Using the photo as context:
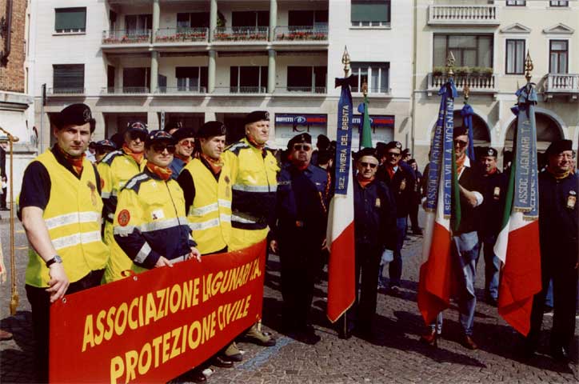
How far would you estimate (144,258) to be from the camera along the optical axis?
3.95 meters

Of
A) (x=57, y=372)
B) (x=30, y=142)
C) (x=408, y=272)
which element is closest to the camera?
(x=57, y=372)

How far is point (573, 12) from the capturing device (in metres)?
28.4

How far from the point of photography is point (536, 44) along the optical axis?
28547mm

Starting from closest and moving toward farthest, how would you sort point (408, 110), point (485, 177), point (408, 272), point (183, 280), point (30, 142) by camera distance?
point (183, 280)
point (485, 177)
point (408, 272)
point (30, 142)
point (408, 110)

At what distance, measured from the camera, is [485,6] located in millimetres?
28516

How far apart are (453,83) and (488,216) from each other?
266 centimetres

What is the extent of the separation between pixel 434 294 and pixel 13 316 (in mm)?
4537

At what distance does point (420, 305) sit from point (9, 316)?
4.46 meters

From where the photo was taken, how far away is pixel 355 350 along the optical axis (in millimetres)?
5328

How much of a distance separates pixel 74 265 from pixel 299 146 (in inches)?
120

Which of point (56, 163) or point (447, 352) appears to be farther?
point (447, 352)

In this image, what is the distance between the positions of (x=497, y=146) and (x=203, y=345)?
88.8 feet

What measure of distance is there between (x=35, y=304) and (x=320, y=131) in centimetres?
2757

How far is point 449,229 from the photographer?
5.36 m

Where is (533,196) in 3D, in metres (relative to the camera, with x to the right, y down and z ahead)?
(2.33, 0.04, 5.21)

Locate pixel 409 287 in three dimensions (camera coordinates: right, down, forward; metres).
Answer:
(1.80, 1.44, 8.20)

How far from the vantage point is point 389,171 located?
29.5 feet

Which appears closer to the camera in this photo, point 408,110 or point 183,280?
point 183,280

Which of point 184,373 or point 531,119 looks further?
point 531,119

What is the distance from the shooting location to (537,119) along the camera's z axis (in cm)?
2900

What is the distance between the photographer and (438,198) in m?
5.35

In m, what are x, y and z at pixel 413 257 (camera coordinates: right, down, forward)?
(2.46, 1.29, 10.81)
